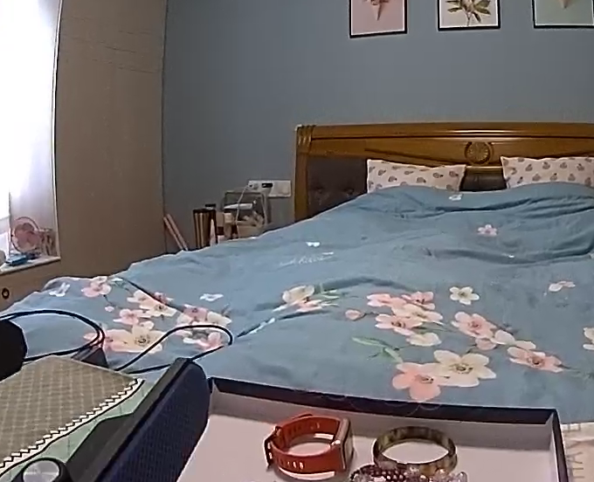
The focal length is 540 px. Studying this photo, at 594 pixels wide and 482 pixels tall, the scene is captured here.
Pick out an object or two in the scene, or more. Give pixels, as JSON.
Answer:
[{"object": "orange watch", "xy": [307, 444]}]

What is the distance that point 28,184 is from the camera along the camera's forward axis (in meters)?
2.548

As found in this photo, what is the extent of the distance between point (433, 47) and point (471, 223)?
98.8cm

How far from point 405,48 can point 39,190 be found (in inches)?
77.01

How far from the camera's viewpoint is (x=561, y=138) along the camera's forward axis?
81.73 inches

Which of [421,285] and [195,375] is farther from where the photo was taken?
[421,285]

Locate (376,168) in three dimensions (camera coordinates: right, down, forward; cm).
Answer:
(35.5, -32.6, 237.0)

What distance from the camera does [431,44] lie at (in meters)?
2.363

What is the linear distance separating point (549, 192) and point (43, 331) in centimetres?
177.8

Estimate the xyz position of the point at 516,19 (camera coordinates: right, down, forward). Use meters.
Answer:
(0.972, -1.023, 2.160)

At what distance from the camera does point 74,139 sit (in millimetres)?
2551

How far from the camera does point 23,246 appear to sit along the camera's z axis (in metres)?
2.486

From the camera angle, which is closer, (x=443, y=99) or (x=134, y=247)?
(x=443, y=99)

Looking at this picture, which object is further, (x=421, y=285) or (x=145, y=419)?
(x=421, y=285)

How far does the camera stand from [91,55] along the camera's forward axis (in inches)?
101.28

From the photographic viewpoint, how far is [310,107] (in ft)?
8.832

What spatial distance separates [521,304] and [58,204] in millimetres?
2240

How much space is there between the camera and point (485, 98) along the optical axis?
2286 mm
